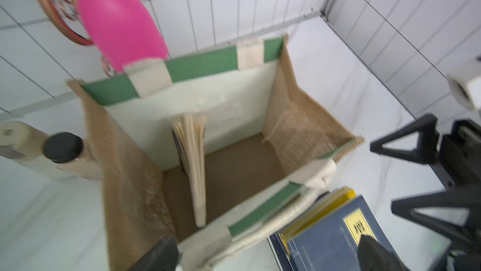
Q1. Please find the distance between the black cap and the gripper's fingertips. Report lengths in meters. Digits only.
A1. 0.353

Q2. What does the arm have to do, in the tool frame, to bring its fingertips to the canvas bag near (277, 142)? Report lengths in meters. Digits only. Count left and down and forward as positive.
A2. (-0.028, 0.088, 0.267)

